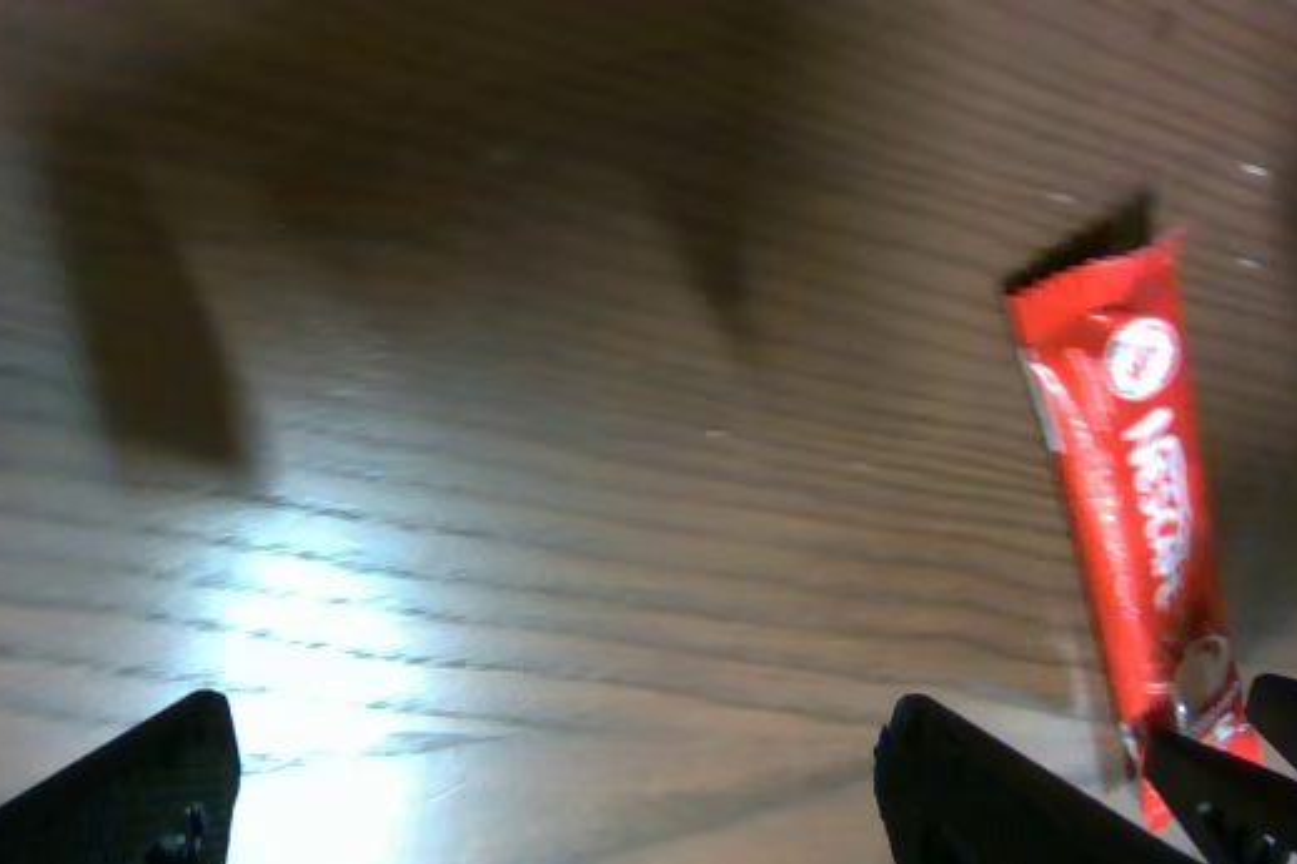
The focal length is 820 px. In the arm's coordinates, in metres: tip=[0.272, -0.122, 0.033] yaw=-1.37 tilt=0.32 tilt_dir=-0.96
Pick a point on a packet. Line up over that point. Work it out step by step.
Packet: pixel (1092, 309)
Spot straight below the gripper: (468, 568)
Offset right in the image ≈ 0.117 m
Offset up in the image ≈ 0.039 m
Image right, in the arm's axes = (cos(yaw), sin(yaw)) = (cos(-1.37), sin(-1.37)) = (0.199, -0.980)
Image up, in the arm's axes = (-sin(yaw), cos(yaw)) = (0.980, 0.199)
Move = offset right × image right + offset up × image up = 0.117 × (0.199, -0.980) + 0.039 × (0.980, 0.199) = (0.062, -0.107) m
New position = tip + move = (0.272, -0.122) + (0.062, -0.107) = (0.334, -0.229) m
Distance to move = √(0.062² + (-0.107)²) = 0.124 m
Lined up already (within 0.02 m)? 0.124 ≥ 0.02, so no
